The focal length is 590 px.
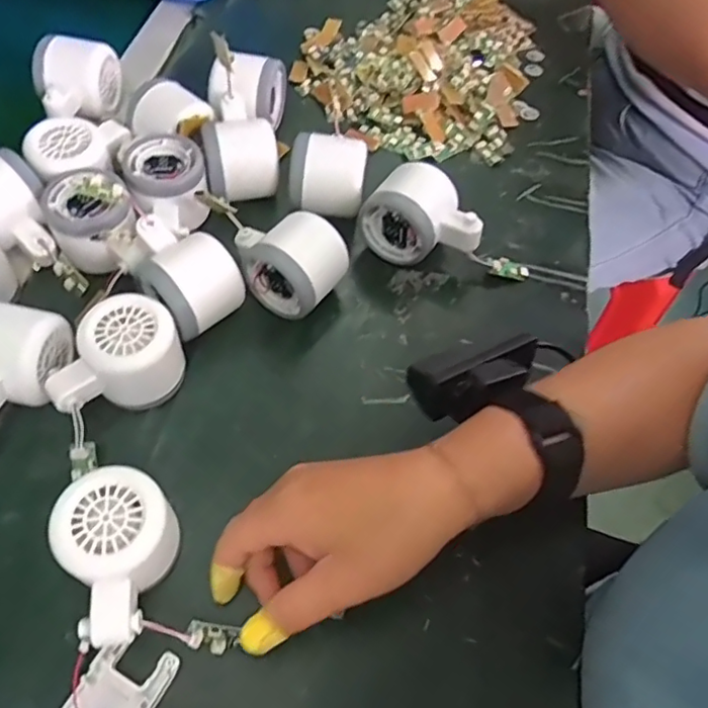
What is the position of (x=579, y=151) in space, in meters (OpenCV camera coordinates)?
(0.194, -0.175, 0.536)

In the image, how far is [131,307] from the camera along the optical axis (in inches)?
14.04

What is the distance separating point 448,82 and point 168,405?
0.38 meters

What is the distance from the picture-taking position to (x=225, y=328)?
411 mm

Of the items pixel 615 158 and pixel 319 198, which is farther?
pixel 615 158

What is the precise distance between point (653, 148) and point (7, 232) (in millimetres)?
705

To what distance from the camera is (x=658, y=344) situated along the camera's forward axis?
336mm

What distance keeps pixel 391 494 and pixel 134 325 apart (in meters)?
0.19

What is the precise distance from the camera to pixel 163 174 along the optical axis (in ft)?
1.39

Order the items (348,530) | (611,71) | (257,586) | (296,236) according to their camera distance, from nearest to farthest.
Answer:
(348,530) < (257,586) < (296,236) < (611,71)

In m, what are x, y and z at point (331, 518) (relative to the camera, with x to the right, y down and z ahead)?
(-0.011, 0.076, 0.266)

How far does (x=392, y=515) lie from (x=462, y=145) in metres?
0.38

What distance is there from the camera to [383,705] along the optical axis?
0.30 m

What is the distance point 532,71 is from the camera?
1.955 ft

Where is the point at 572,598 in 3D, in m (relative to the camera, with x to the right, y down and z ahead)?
(0.123, 0.139, 0.338)

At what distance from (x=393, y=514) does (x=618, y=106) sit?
0.68m

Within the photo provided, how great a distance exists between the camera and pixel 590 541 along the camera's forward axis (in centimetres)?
55.8

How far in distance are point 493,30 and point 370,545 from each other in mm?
538

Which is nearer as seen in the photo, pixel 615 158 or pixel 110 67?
pixel 110 67

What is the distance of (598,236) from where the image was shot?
0.75m

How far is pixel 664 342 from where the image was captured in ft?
1.10

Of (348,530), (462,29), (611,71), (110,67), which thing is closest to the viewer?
(348,530)

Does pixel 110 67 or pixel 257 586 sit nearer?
pixel 257 586
